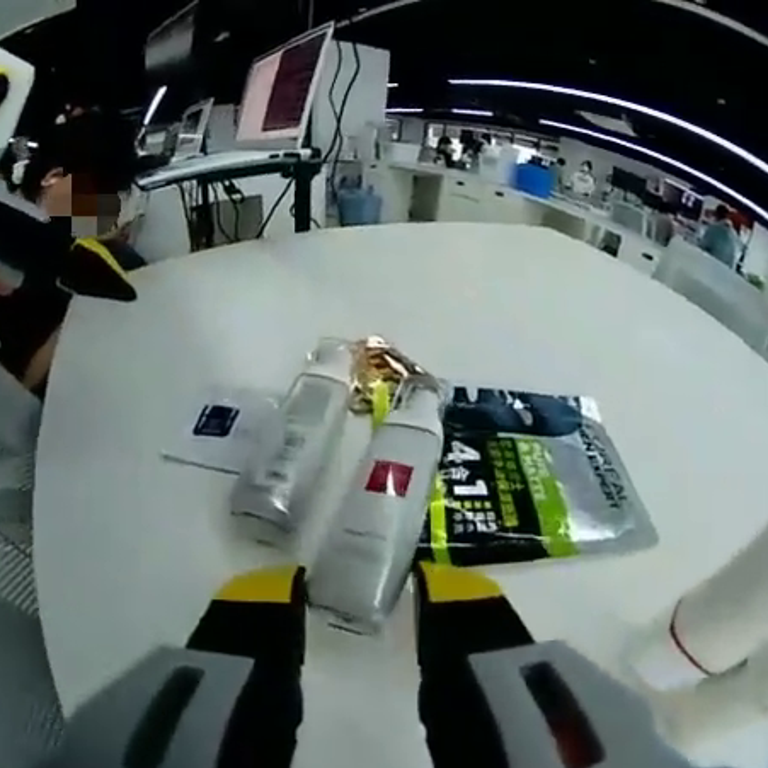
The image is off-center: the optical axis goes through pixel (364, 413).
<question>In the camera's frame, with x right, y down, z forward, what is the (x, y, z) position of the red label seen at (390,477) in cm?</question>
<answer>(1.2, 2.6, 13.0)</answer>
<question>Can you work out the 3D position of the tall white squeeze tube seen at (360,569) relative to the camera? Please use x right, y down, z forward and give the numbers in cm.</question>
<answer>(0.0, 4.9, 10.1)</answer>
